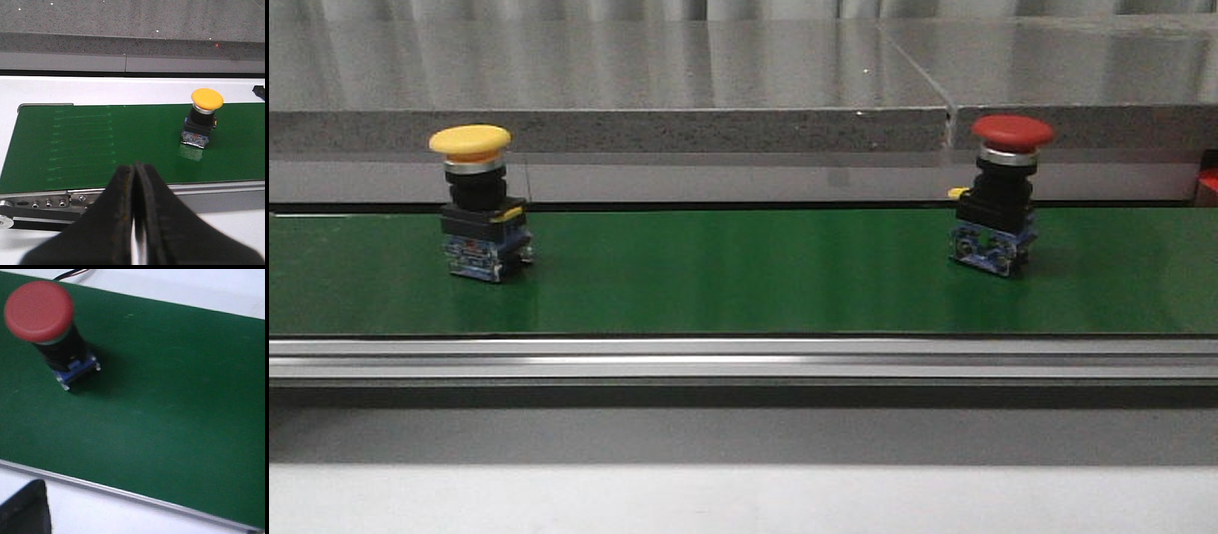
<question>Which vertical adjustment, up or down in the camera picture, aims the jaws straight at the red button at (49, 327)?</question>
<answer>up</answer>
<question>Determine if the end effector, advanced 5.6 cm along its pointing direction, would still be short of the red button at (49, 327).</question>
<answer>yes</answer>
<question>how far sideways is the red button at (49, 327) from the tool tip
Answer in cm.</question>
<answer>left: 6</answer>
